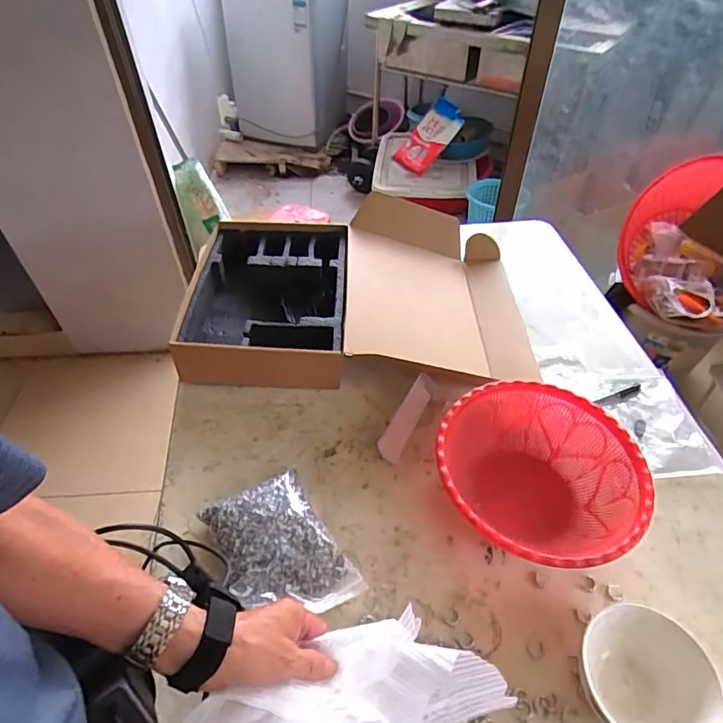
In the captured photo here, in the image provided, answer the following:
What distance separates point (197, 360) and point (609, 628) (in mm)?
620

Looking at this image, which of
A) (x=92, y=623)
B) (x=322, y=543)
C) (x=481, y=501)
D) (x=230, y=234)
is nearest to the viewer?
(x=92, y=623)

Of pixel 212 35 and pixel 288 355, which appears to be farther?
pixel 212 35

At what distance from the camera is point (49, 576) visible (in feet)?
1.130

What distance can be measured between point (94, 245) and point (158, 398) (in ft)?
1.740

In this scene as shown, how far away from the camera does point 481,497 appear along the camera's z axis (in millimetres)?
662

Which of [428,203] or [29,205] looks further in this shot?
[428,203]

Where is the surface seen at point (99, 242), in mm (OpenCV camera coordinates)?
(-812, -369, 1511)

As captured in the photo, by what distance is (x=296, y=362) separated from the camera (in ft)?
2.385

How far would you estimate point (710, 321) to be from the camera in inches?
52.58

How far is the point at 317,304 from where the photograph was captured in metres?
0.881

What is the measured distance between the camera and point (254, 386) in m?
0.768

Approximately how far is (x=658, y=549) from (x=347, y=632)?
1.373 ft

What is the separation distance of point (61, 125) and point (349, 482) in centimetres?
126.4

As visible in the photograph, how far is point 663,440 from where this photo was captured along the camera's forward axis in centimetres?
72.0

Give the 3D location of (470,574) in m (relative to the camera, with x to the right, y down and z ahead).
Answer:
(0.132, 0.259, 0.592)

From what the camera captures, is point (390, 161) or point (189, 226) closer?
point (189, 226)

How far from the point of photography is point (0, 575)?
337 mm

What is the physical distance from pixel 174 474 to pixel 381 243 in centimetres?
56.4

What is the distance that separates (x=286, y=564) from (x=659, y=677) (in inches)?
16.04

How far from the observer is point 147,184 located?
1384mm

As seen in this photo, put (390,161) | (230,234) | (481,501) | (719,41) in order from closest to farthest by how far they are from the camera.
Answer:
(481,501) < (230,234) < (719,41) < (390,161)

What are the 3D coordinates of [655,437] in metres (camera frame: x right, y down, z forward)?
(0.438, 0.113, 0.723)
